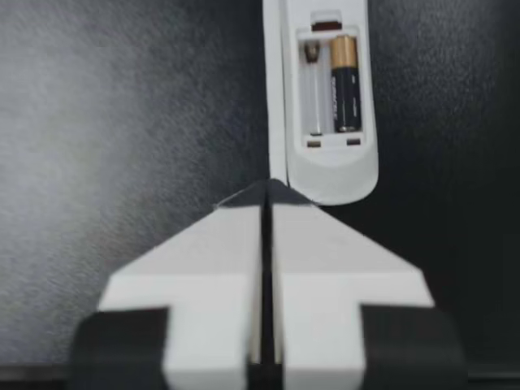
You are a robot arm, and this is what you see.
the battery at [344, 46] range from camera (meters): 0.263
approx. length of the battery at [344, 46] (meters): 0.049
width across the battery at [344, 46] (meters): 0.013
